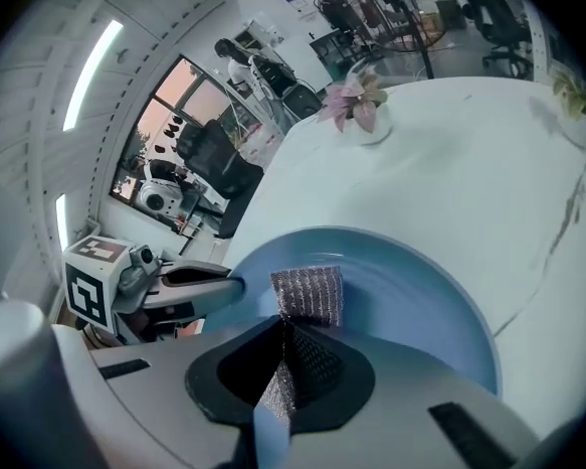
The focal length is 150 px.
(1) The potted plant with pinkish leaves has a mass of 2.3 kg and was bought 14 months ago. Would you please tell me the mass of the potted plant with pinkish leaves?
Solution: The potted plant with pinkish leaves has a mass of 2.3 kg.
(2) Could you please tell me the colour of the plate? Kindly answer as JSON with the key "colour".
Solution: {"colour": "blue"}
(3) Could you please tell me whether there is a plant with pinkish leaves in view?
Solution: Yes, there is a plant with pinkish leaves in view.
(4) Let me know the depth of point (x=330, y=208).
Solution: 16.6 cm
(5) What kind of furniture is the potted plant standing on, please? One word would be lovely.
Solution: Table
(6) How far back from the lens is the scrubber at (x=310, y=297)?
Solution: 10.2 cm
